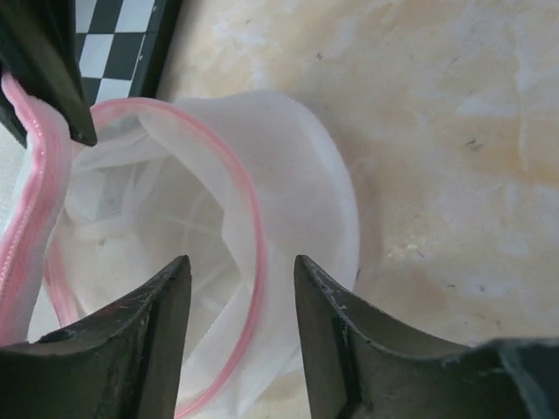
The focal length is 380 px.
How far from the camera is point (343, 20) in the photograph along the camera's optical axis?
0.223m

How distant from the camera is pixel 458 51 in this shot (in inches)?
7.58

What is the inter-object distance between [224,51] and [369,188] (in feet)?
0.469

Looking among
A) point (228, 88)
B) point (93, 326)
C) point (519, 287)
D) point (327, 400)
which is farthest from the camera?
point (228, 88)

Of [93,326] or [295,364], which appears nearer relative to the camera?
[93,326]

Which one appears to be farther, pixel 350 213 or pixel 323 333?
pixel 350 213

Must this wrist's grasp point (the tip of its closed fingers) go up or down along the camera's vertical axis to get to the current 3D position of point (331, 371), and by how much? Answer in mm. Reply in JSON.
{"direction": "down", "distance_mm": 18}

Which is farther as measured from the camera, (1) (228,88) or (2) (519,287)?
(1) (228,88)

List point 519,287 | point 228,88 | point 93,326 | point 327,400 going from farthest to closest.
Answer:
1. point 228,88
2. point 519,287
3. point 327,400
4. point 93,326

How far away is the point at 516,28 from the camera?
18.3cm

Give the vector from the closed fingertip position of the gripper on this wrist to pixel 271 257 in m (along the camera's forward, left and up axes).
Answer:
(0.042, -0.010, -0.002)

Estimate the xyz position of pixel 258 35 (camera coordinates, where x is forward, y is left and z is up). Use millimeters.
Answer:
(249, 14, 115)

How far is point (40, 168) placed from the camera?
0.264 feet

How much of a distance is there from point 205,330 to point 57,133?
17.6cm

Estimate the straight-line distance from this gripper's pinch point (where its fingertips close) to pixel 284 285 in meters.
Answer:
0.049

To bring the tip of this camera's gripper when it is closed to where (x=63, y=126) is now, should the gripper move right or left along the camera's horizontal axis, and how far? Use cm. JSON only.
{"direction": "left", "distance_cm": 3.9}

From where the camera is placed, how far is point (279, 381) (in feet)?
0.696

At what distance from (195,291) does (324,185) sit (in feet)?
0.374

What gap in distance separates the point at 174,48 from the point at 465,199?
8.94 inches

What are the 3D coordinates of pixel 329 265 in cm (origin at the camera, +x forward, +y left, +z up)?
(19.0, -2.5, -2.8)

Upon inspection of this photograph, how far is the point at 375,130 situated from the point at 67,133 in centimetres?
15.7

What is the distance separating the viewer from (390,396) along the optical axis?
0.057 metres

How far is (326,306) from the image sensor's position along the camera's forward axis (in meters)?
0.099

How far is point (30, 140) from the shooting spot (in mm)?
84

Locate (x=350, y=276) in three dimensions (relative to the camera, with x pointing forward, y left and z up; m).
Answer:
(0.194, -0.036, -0.034)

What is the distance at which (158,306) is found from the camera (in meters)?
0.096

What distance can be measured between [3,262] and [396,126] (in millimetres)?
182
